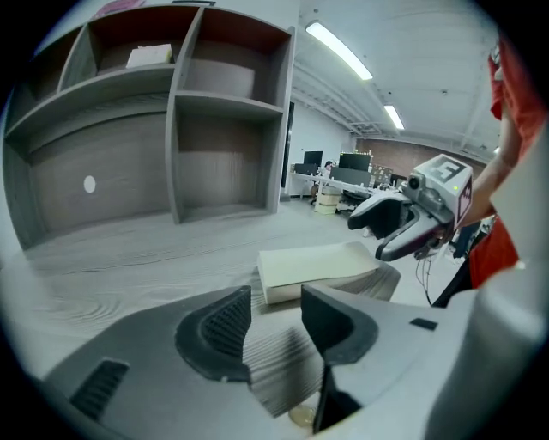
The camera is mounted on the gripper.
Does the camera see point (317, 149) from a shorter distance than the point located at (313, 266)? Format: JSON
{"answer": false}
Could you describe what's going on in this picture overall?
A gripper's dark-padded jaws point across a pale wooden surface in an office-like room, with a grey shelving unit on the left and a pale block-like object ahead. On the right, a person in red is by a second gripper device with a printed marker on it. Desks with monitors and ceiling lights can be seen in the background.
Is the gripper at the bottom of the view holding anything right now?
It doesn't clearly have anything in its grip; its jaws are apart, with a pale, flat-topped object just beyond them.
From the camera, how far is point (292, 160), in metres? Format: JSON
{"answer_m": 3.08}
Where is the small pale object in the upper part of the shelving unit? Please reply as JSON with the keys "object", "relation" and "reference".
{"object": "small pale object", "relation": "on", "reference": "upper shelf of the grey shelving unit"}
